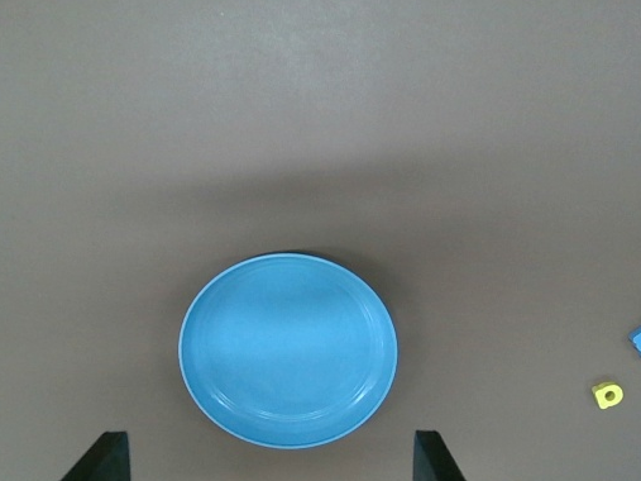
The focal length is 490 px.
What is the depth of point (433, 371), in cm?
47.4
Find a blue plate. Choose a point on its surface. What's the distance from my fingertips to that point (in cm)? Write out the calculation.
Where the fingertips would meet: pixel (272, 442), depth ~ 16.4 cm
Blue plate: pixel (290, 346), depth ~ 46.2 cm
Forward = object depth - fingertip depth = 46.2 - 16.4 = 29.8 cm
Right of the fingertips ~ -0.2 cm
Down from the fingertips ~ 2.1 cm
Distance = sqrt(forward**2 + right**2 + down**2) = sqrt(29.8**2 + (-0.2)**2 + 2.1**2) = 29.9 cm
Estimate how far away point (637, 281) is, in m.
0.45
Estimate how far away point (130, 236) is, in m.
0.44
